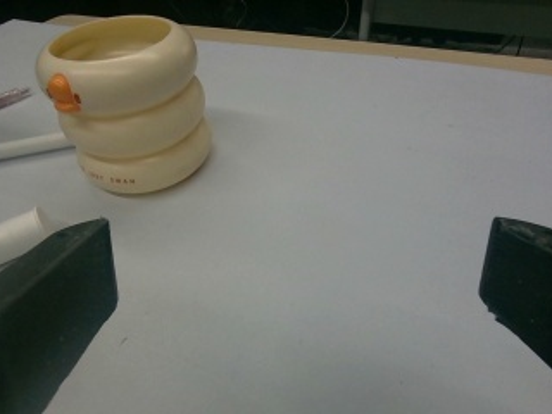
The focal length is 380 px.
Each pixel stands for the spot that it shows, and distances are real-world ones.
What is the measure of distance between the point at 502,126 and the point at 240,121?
0.729 ft

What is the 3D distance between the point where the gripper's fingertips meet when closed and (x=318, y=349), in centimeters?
10.0

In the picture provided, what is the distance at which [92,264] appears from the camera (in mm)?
75

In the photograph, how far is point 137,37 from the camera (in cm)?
27.6

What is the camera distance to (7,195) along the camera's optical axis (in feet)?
0.918

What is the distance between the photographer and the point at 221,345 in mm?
190

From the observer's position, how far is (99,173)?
25.4 centimetres

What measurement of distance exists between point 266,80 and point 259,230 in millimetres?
212

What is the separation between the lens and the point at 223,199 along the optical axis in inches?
10.52

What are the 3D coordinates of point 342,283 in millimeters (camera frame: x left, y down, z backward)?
(-37, 43, -214)

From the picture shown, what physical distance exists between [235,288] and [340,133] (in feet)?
0.558

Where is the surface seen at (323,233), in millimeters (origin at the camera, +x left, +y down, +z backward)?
(-30, 17, -241)

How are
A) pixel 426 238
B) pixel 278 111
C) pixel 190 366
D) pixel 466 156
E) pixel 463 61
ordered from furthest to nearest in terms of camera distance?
pixel 463 61 → pixel 278 111 → pixel 466 156 → pixel 426 238 → pixel 190 366

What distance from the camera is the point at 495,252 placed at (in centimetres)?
8.3

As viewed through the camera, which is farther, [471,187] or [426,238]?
[471,187]

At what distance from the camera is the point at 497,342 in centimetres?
18.7

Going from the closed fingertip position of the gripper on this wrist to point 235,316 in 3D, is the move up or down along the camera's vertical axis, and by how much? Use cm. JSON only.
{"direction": "down", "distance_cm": 5.3}

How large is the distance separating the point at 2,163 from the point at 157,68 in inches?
7.62

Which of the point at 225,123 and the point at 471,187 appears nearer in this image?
the point at 471,187

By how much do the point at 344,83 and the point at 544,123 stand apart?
0.575ft

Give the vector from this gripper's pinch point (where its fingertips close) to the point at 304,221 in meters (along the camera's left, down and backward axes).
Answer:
(-0.014, 0.003, -0.136)

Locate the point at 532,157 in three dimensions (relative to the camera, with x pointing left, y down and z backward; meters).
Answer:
(-0.192, -0.037, -0.287)

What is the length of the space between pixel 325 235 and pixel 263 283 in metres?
0.052

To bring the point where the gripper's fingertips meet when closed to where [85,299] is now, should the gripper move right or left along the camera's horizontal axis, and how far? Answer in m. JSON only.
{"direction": "left", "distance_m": 0.042}

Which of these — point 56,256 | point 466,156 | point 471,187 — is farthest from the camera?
point 466,156

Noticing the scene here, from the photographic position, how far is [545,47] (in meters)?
1.512

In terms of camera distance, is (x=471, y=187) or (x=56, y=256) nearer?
(x=56, y=256)
